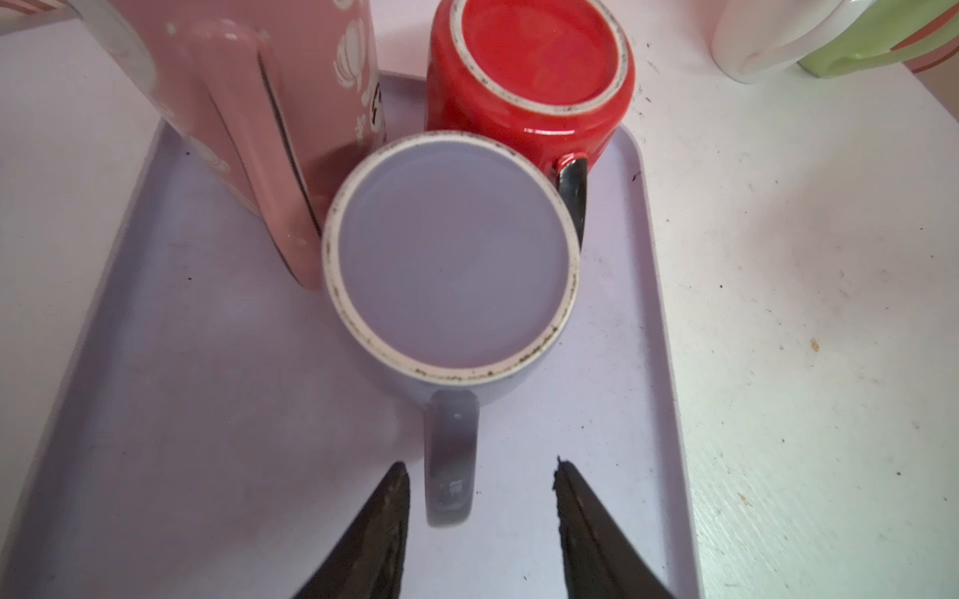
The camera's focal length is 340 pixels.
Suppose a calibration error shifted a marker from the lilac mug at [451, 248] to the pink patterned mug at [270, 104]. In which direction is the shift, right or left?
left
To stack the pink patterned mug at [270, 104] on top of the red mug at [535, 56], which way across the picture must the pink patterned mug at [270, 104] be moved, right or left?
right
